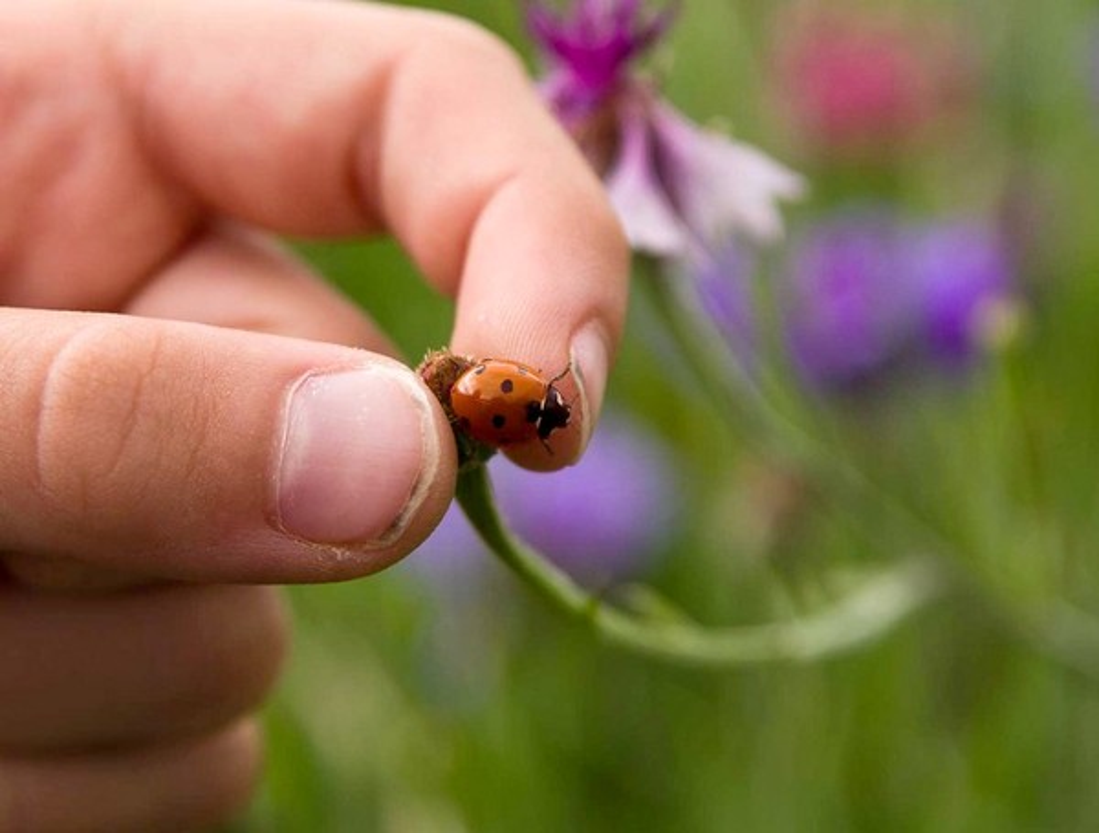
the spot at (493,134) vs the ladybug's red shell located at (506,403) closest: the ladybug's red shell located at (506,403)
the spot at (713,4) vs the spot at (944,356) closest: the spot at (944,356)
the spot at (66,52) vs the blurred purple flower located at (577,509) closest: the spot at (66,52)
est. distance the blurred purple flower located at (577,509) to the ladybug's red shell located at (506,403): 12.7 centimetres
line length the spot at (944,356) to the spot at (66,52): 11.2 centimetres
